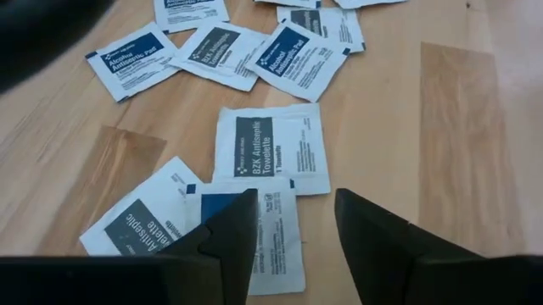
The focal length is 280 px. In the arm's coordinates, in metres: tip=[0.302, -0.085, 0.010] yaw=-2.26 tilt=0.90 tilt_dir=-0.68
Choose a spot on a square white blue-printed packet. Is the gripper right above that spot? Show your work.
Square white blue-printed packet: pixel (280, 239)
Going straight down, the gripper lands at: (296, 216)
Error right in the image ≈ -0.008 m
Error up in the image ≈ -0.011 m
Image right, in the arm's axes = (cos(yaw), sin(yaw)) = (cos(-2.26), sin(-2.26)) = (-0.636, -0.772)
Image up, in the arm's axes = (-sin(yaw), cos(yaw)) = (0.772, -0.636)
Move = error right × image right + error up × image up = -0.008 × (-0.636, -0.772) + (-0.011) × (0.772, -0.636) = (-0.003, 0.013) m
Goal = tip + move = (0.302, -0.085) + (-0.003, 0.013) = (0.299, -0.072) m
Distance to move = √((-0.003)² + 0.013²) = 0.013 m
Lined up (within 0.02 m)? 0.013 < 0.02, so yes
